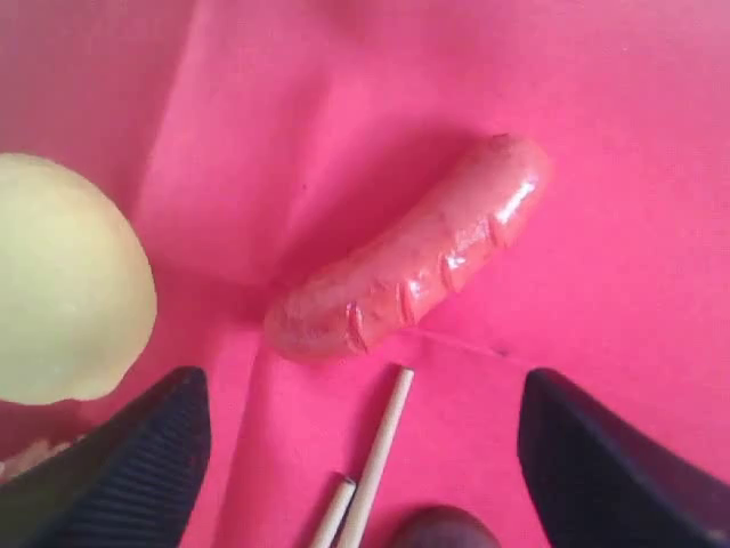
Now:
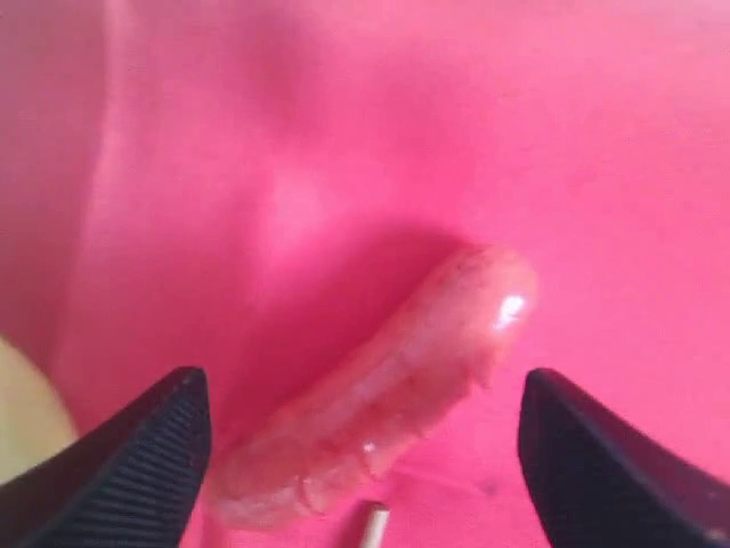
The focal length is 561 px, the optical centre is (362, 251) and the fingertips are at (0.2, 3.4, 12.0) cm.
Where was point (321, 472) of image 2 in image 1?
[370, 307]
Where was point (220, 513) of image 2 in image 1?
[279, 343]
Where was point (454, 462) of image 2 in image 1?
[474, 329]
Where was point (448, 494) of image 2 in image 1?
[468, 357]
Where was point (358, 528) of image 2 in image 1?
[387, 387]
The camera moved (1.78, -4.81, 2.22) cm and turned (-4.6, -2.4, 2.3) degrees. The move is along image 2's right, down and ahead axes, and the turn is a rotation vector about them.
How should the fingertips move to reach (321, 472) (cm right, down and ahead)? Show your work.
In image 1: (370, 307)
Lens distortion: small
Corrected for the turn = (370, 307) rotated by (4.6, 2.4, -2.3) degrees = (395, 261)
Disparity in y = 261 − 472 = -211 px
Pixels from centre = 261 − 251 = 10 px
Depth = (focal length × move down − pixels from centre × move ahead) ÷ disparity = (561 × (-4.81) − 10 × 2.22) ÷ (-211) = (-2698.41 − 22.2) ÷ (-211) = -2720.61 ÷ (-211) = 12.9 cm
Right of the camera = (x − centre x) × depth ÷ focal length = (321 − 362) × 12.9 ÷ 561 = -0.9 cm
Down from the camera = (y − centre y) × depth ÷ focal length = (472 − 251) × 12.9 ÷ 561 = 5.1 cm
From the fingertips = (right, down, depth) − fingertips = (-0.9, 5.1, 12.9) − (0.2, 3.4, 12.0) = (-1.1, 1.7, 0.9) cm
Between the fingers? no
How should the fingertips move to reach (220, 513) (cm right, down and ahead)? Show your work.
In image 1: (279, 343)
Lens distortion: small
Corrected for the turn = (279, 343) rotated by (4.6, 2.4, -2.3) degrees = (306, 300)
Disparity in y = 300 − 513 = -213 px
Pixels from centre = 300 − 251 = 49 px
Depth = (focal length × move down − pixels from centre × move ahead) ÷ disparity = (561 × (-4.81) − 49 × 2.22) ÷ (-213) = (-2698.41 − 108.78) ÷ (-213) = -2807.19 ÷ (-213) = 13.2 cm
Right of the camera = (x − centre x) × depth ÷ focal length = (220 − 362) × 13.2 ÷ 561 = -3.3 cm
Down from the camera = (y − centre y) × depth ÷ focal length = (513 − 251) × 13.2 ÷ 561 = 6.2 cm
From the fingertips = (right, down, depth) − fingertips = (-3.3, 6.2, 13.2) − (0.2, 3.4, 12.0) = (-3.5, 2.8, 1.2) cm
Between the fingers? no
